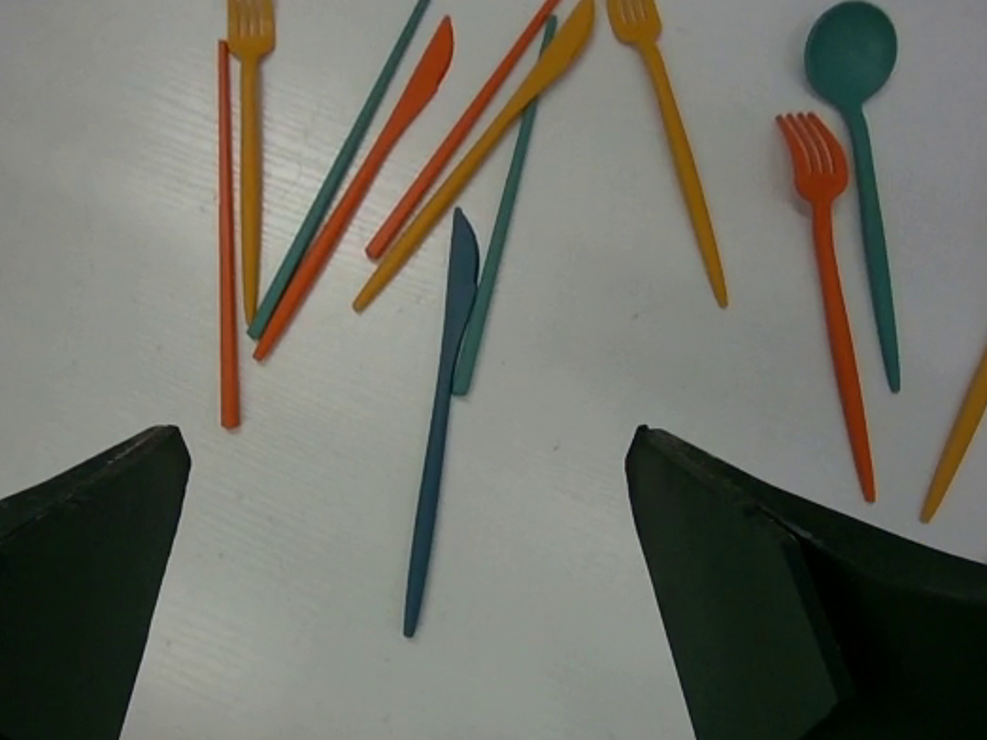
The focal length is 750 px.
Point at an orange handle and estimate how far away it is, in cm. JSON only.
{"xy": [825, 244], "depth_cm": 32.6}
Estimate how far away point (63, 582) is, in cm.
9.8
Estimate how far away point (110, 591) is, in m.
0.113
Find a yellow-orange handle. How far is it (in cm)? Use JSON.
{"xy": [678, 140], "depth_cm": 33.7}
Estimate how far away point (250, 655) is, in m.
0.312
